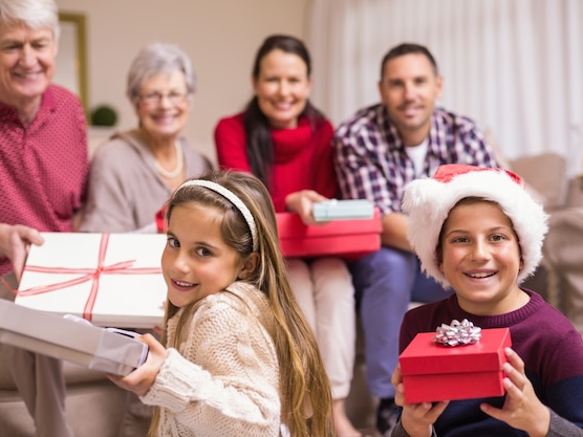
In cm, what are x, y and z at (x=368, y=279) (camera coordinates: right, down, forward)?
(24, 19, 261)

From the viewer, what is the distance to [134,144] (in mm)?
2773

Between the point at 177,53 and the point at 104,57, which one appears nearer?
the point at 177,53

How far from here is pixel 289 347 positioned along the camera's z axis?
4.83ft

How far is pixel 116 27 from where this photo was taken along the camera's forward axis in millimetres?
5458

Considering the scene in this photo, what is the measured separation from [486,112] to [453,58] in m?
0.41

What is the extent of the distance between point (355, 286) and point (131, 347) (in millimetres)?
1592

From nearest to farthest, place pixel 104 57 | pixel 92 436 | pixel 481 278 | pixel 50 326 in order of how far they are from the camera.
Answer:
1. pixel 50 326
2. pixel 481 278
3. pixel 92 436
4. pixel 104 57

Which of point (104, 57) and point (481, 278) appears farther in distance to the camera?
point (104, 57)

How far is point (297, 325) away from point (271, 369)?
0.49ft

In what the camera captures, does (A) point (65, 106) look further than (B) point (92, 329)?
Yes

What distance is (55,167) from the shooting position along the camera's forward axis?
2.51 m

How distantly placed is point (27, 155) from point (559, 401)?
5.51ft

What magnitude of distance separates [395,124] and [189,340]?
5.31ft

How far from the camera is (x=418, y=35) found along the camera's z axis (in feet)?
16.1

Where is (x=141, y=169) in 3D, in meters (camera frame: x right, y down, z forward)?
(-0.48, -0.16, 2.72)

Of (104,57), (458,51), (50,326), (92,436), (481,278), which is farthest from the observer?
(104,57)

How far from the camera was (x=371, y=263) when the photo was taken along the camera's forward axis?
2.61 metres

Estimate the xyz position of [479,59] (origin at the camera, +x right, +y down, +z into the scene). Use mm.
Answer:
(990, -838, 4474)

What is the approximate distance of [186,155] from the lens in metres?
2.87

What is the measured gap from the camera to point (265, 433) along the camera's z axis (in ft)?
4.50

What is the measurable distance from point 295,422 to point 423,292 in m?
1.31

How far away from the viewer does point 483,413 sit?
142cm
